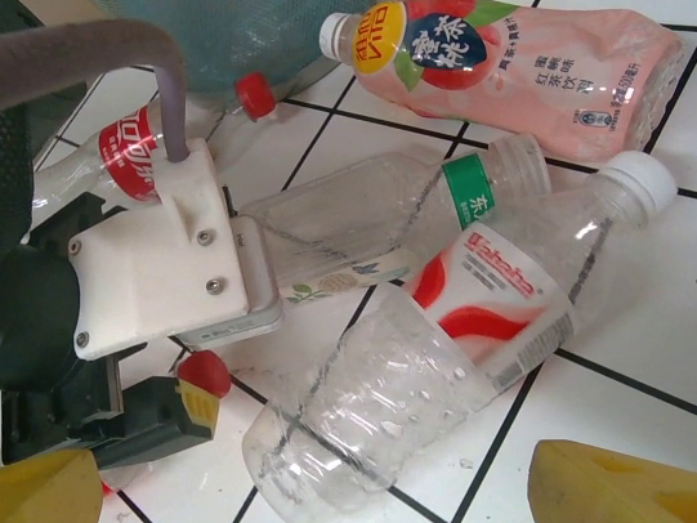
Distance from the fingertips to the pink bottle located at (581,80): 22.7 cm.
